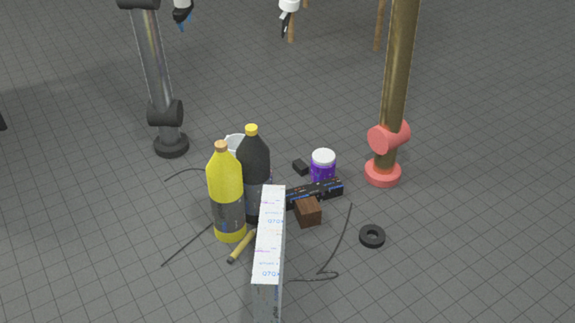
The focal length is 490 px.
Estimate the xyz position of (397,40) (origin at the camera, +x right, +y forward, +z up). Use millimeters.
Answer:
(270, 1204, 299)

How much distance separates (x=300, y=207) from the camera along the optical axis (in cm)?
134.6

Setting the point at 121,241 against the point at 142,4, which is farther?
the point at 121,241

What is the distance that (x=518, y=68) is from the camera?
2.023 meters

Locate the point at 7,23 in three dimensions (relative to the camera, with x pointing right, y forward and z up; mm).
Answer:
(-1331, 2328, 657)

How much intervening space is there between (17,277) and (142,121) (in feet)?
2.249

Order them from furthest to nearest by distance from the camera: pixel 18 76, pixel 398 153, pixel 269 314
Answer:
pixel 18 76
pixel 398 153
pixel 269 314

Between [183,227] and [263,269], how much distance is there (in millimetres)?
426

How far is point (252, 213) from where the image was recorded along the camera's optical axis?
134.3 centimetres

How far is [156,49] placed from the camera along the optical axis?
134.5 cm

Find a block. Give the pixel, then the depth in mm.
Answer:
[300,167], 1512 mm

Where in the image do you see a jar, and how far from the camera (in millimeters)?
[323, 165], 1437 millimeters

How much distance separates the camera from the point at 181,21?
66.12 inches

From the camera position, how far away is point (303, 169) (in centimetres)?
150.9

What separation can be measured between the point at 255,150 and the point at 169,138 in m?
0.456

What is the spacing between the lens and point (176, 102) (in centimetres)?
150.4

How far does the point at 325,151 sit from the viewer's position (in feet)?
4.817

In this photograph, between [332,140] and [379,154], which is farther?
[332,140]

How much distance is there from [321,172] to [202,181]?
36.7 centimetres

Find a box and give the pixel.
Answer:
[315, 189]
